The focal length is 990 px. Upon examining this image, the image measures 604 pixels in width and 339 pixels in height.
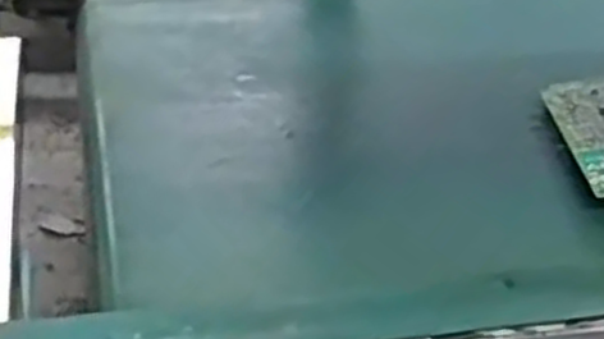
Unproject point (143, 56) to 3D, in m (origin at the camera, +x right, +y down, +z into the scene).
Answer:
(-0.117, -0.084, 0.737)

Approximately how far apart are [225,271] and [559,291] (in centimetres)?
18.1

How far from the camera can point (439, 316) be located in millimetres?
516

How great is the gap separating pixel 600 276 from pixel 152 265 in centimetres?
24.7

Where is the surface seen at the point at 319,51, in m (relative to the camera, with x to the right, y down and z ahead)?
(0.013, -0.088, 0.743)

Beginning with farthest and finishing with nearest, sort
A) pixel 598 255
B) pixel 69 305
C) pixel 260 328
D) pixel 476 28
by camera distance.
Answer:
pixel 476 28 > pixel 69 305 > pixel 598 255 > pixel 260 328

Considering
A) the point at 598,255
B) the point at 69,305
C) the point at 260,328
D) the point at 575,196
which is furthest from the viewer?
the point at 69,305

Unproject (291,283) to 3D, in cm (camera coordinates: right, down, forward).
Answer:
(-0.6, 6.2, 53.7)

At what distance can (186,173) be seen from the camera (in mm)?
625

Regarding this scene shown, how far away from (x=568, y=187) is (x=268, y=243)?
0.20m

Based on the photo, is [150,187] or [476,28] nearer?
[150,187]

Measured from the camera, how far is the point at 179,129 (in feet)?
2.17

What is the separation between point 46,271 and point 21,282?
19 millimetres

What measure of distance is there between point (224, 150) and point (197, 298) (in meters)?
0.15

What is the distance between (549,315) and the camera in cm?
52.2

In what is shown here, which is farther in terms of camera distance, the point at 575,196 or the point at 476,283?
the point at 575,196

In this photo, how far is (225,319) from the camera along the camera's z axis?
50.4 centimetres

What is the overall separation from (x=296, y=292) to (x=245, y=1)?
1.105ft

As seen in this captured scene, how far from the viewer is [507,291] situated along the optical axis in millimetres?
535

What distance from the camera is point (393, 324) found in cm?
51.0

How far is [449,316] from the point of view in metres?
0.52

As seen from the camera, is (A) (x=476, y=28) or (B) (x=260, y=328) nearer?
(B) (x=260, y=328)

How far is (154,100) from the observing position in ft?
2.26
